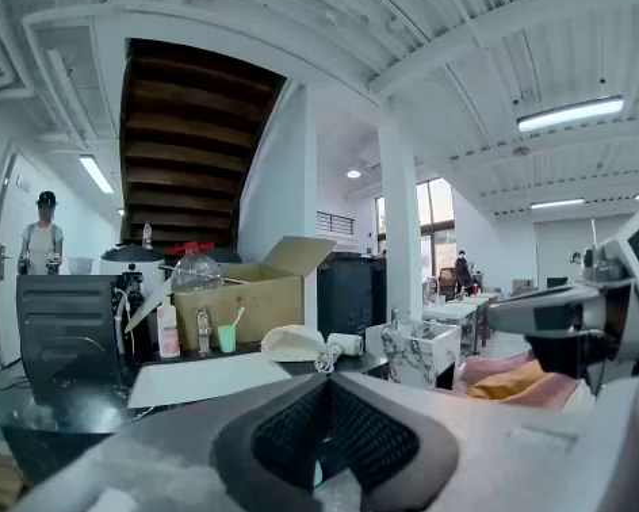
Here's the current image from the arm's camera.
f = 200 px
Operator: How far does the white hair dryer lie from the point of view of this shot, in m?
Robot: I'd say 0.63 meters.
